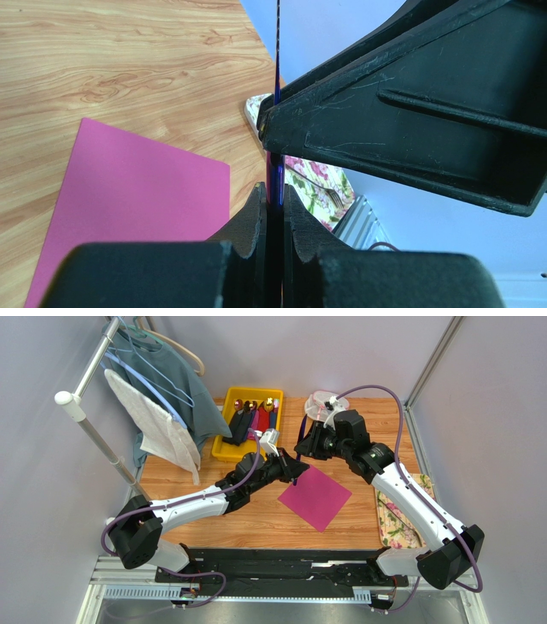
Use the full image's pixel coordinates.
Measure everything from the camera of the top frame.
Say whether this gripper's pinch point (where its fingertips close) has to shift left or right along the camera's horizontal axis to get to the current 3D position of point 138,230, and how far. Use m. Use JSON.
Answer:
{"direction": "left", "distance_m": 0.153}

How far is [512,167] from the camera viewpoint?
8.5cm

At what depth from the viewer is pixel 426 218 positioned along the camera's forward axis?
26.14 inches

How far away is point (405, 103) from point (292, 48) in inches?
25.07

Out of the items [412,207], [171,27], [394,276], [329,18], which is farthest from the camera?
[412,207]

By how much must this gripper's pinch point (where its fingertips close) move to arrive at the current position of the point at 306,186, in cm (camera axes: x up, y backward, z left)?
(-4.0, -40.7, -6.0)

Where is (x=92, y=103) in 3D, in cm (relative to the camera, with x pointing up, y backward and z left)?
(6.2, -31.9, 21.5)

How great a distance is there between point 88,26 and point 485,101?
0.43 metres

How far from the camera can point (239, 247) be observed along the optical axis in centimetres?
7.2

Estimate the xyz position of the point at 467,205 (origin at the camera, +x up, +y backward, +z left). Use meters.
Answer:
(-0.107, -0.606, -0.418)

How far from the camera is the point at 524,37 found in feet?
0.26

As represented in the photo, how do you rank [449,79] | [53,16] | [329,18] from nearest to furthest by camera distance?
[449,79]
[53,16]
[329,18]

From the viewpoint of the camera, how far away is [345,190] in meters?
0.66

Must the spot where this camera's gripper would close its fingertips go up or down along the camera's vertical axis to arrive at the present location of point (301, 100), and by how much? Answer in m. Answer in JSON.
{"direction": "up", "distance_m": 0.035}

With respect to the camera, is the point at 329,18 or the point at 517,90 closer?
the point at 517,90

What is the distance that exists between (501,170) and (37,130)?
0.36 m

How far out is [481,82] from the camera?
82 mm

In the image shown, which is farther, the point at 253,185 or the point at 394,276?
the point at 253,185

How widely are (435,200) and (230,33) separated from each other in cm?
58.4

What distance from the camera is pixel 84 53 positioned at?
33.2 cm

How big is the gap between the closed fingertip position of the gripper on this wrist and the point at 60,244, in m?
0.23

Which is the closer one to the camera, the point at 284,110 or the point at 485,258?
the point at 284,110

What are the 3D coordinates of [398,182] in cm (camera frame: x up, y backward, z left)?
(-0.8, -8.7, -3.8)

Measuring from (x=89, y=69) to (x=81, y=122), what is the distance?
0.07m

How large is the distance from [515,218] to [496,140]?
2.133 feet

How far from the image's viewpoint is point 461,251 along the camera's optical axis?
0.64 m

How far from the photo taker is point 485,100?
0.275 feet
